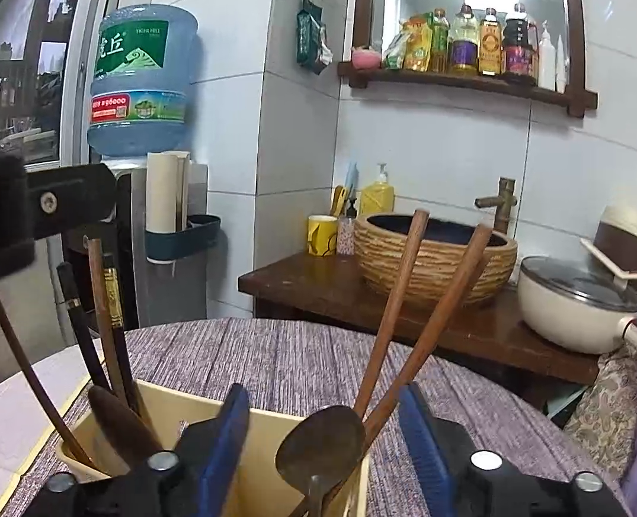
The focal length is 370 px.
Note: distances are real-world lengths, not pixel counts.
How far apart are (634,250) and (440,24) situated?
2.554ft

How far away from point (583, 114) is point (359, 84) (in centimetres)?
68.0

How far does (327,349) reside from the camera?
538 millimetres

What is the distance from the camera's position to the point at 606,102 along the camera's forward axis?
73.3 centimetres

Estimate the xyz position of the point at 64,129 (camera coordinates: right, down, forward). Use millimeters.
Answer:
(-719, -392, 812)

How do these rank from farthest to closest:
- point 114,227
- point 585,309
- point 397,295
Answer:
point 114,227 → point 585,309 → point 397,295

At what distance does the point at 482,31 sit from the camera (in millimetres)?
793

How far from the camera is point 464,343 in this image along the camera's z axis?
2.020 feet

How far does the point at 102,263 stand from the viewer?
175 mm

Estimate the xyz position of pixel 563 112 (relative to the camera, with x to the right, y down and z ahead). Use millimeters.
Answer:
(688, -439, 810)

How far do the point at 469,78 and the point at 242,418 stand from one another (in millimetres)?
1006

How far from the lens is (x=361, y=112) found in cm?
109.4

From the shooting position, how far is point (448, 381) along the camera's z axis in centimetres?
46.6

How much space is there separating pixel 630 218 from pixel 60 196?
0.977m

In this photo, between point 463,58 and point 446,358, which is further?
point 463,58

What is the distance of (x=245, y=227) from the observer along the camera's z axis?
0.882 m

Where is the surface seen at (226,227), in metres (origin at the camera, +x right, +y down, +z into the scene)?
(-0.234, -0.081, 0.911)

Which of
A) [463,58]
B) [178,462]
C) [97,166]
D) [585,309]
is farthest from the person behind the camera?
[463,58]

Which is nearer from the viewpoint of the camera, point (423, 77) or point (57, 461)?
point (57, 461)

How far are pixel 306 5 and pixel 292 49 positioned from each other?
15.3 cm

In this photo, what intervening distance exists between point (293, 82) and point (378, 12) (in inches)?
17.50

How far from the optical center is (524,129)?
2.882ft

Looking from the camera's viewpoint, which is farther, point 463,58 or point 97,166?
point 463,58
